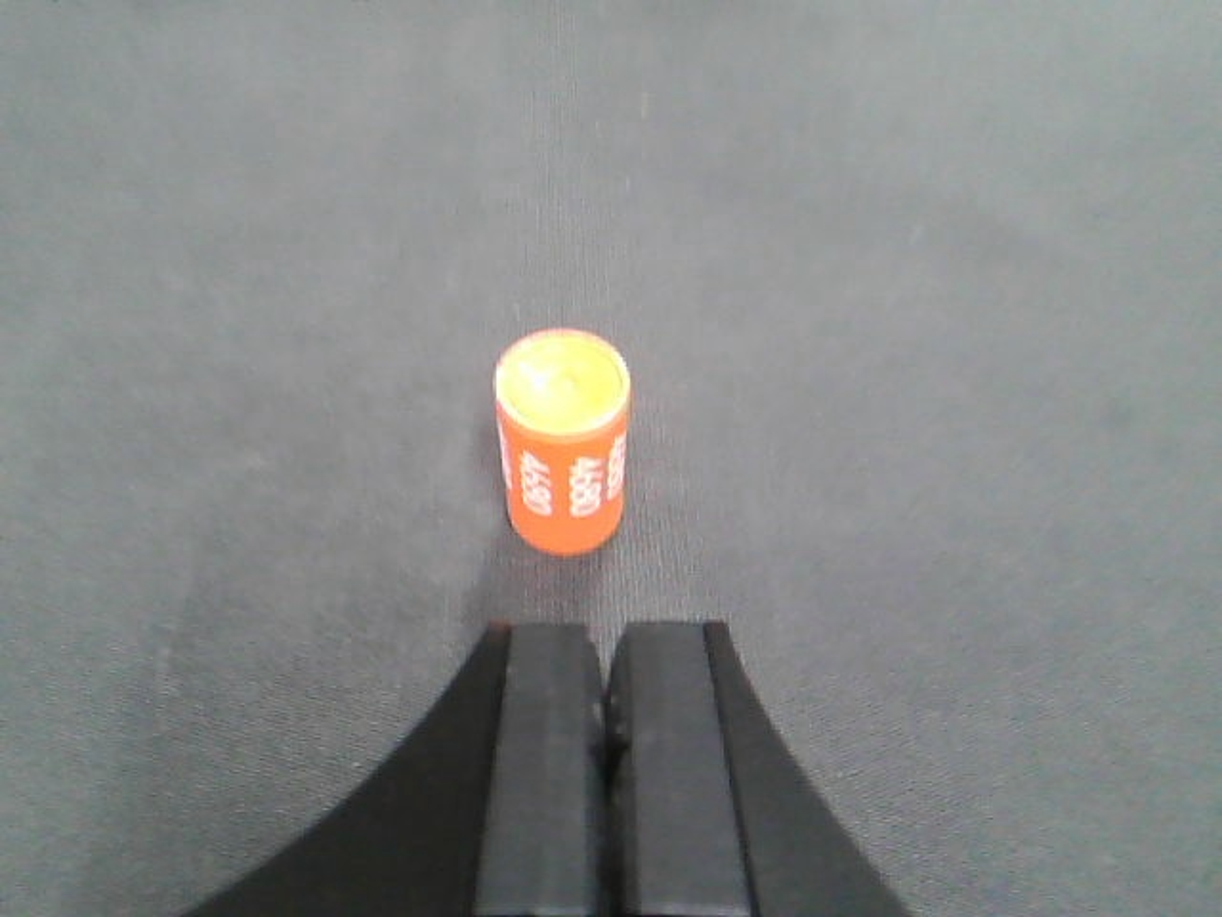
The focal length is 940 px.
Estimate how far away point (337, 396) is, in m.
0.41
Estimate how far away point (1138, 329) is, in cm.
42.7
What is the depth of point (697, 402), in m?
0.41
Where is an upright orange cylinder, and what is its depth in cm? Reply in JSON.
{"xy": [562, 440], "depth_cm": 30.3}
